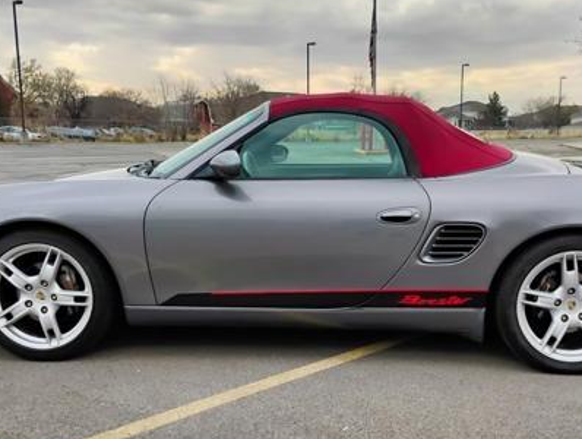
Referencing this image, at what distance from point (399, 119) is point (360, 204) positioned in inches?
19.2

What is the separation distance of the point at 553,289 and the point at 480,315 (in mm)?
380

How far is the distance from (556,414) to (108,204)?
228 cm

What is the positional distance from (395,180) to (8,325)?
2.07 m

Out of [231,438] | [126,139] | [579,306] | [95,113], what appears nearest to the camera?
[231,438]

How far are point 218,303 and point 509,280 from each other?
1.40 m

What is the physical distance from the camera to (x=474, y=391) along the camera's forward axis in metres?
3.31

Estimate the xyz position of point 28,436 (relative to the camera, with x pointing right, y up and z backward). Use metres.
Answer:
(-1.02, -0.85, -2.90)

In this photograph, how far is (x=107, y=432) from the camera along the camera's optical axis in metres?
2.93

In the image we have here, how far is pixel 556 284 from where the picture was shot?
353 centimetres

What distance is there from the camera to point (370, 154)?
3.67 m

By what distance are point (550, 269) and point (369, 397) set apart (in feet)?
3.51

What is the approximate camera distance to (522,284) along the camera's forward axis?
346cm

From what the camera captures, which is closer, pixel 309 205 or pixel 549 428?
pixel 549 428

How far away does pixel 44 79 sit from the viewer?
220ft

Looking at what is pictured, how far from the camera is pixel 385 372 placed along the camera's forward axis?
3.57 m

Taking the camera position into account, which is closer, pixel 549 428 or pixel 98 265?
pixel 549 428

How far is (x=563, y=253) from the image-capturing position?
344cm

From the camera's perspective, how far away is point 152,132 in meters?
52.4

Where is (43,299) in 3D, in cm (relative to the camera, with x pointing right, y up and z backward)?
(-123, -40, -374)

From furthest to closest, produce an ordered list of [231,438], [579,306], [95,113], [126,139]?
[95,113], [126,139], [579,306], [231,438]

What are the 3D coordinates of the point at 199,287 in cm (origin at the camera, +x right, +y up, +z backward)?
(-44, -33, -364)

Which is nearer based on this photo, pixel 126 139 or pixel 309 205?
pixel 309 205
